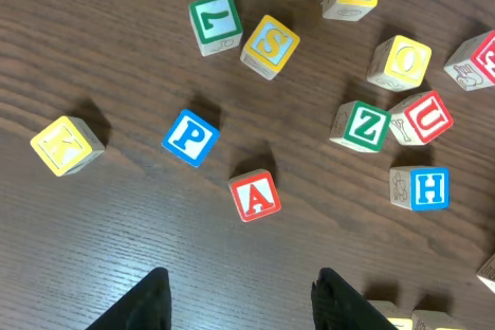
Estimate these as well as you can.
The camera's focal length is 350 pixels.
Does the yellow-topped block at (66, 144) lie closer than 33 centimeters to the tips of the claw? True or false? true
